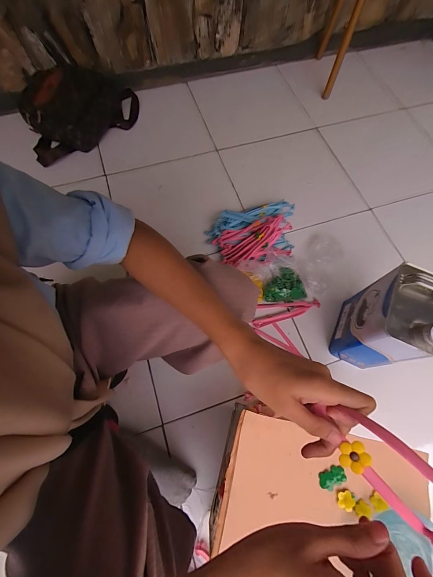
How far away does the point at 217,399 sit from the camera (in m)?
0.634

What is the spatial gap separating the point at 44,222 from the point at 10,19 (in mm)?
1001

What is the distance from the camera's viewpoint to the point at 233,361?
0.794 ft

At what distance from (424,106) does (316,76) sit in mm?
443

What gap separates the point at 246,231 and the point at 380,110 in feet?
2.598

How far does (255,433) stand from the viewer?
1.294ft

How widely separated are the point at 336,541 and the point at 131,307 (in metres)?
0.301

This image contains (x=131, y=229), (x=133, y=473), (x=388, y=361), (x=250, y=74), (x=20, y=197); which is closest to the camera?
(x=20, y=197)

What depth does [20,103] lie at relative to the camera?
32.16 inches

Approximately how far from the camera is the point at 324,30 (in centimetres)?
103.3

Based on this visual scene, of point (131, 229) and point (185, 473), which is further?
point (185, 473)

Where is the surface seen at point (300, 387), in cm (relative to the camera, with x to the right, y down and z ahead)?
(6.9, 8.1, 21.5)

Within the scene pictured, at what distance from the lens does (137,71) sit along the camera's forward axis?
3.098ft

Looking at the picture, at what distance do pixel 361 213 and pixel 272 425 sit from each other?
0.729m

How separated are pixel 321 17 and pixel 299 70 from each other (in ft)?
0.540

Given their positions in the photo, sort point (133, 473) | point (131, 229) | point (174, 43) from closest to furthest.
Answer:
point (131, 229), point (133, 473), point (174, 43)

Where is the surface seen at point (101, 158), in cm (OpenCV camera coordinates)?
(-40.0, -45.0, 91.2)

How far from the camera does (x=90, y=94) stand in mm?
890

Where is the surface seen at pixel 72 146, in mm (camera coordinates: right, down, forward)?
(-465, -458, 847)

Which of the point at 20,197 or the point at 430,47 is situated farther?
the point at 430,47

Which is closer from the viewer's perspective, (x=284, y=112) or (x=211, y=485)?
(x=211, y=485)

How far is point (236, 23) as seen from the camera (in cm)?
92.0

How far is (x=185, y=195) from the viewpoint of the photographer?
89.4 centimetres
